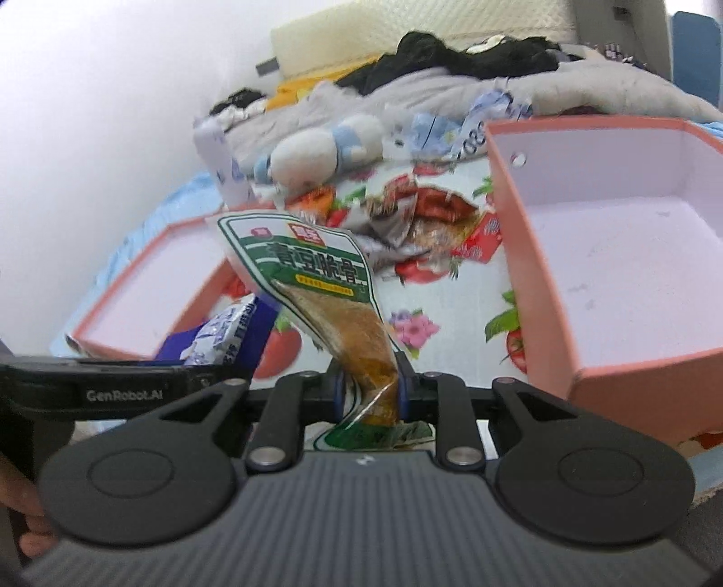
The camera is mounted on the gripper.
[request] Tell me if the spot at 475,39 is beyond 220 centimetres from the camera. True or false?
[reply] false
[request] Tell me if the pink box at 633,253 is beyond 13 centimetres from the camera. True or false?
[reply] true
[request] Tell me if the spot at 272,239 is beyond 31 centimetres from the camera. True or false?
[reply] false
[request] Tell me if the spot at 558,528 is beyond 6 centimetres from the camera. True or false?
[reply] false
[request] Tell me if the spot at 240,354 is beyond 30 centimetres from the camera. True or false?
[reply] false
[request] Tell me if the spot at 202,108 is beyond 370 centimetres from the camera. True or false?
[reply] false
